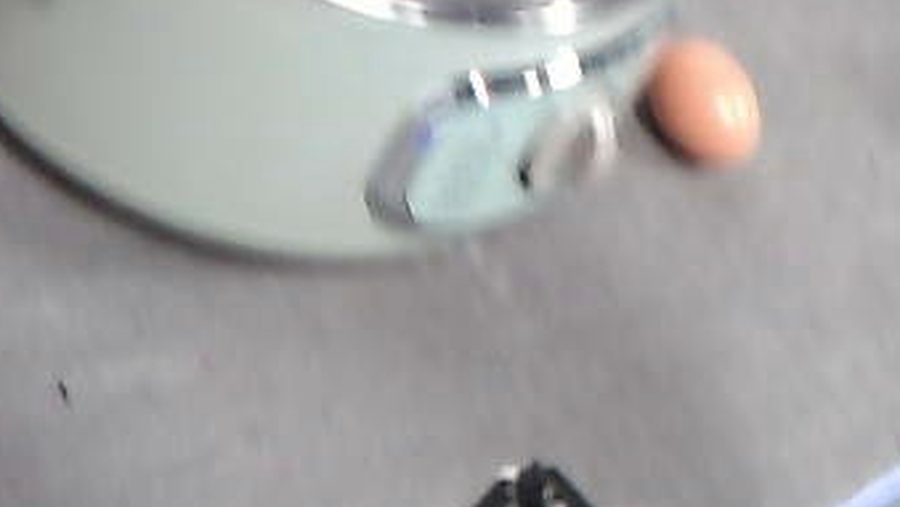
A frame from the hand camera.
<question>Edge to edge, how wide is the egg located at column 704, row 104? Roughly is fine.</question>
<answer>47mm</answer>
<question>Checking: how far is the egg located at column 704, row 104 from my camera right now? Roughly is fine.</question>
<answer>514mm</answer>
